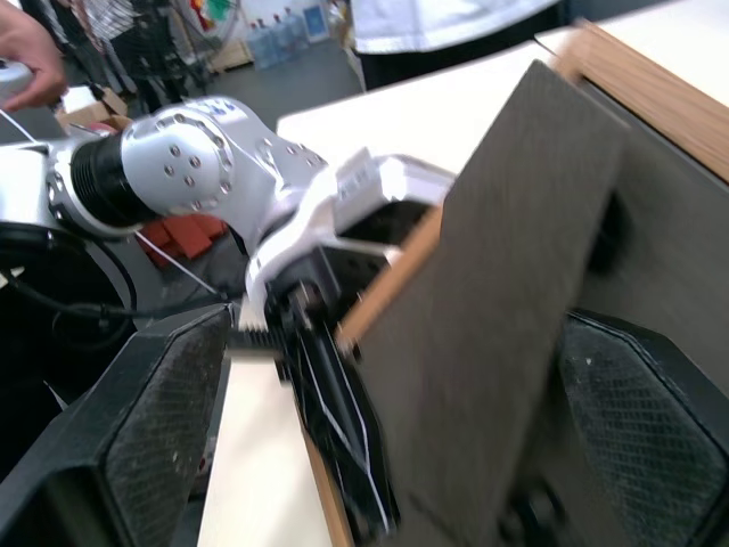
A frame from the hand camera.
Q: Camera distance of the point at [409, 303]? Answer in centimetres.
A: 13.3 centimeters
Q: From the camera's point of view, is the fold-out easel stand located at [489, 319] or the point at [156, 386] farther away?
A: the fold-out easel stand located at [489, 319]
Q: Q: distance between the point at [635, 111] and the point at [627, 522]? Answer in centimetres.
A: 8.0 centimeters
